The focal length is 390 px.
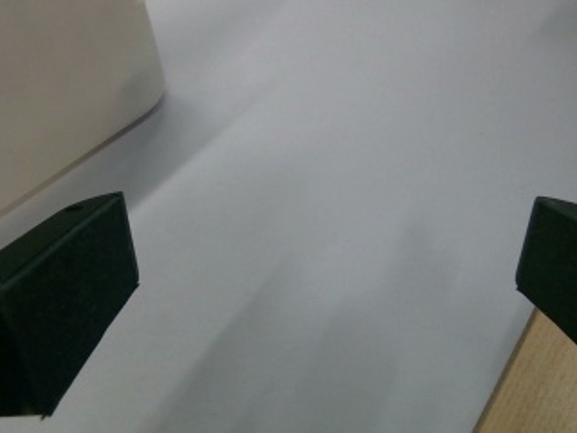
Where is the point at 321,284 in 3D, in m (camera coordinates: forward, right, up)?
(0.141, 0.012, -0.024)

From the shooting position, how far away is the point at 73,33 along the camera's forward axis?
0.14m

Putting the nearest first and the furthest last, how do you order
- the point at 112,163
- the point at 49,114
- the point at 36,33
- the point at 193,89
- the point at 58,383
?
the point at 58,383
the point at 36,33
the point at 49,114
the point at 112,163
the point at 193,89

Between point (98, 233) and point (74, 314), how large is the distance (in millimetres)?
14

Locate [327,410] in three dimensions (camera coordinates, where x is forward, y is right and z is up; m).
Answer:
(0.118, 0.012, -0.059)

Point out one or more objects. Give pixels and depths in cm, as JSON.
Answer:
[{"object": "tub", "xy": [17, 100], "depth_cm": 13.9}]

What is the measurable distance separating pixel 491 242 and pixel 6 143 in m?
0.18

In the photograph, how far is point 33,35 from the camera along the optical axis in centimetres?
13.1

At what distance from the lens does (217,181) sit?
0.17m

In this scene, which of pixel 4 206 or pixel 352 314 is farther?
pixel 4 206

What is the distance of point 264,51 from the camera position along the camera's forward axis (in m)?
0.22

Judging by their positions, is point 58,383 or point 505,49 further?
point 505,49

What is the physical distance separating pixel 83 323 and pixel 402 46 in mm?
212

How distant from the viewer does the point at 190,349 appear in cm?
13.1

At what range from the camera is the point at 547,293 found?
8.3 cm

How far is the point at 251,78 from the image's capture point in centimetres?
20.6

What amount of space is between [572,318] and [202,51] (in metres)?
0.21

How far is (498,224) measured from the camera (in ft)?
0.49
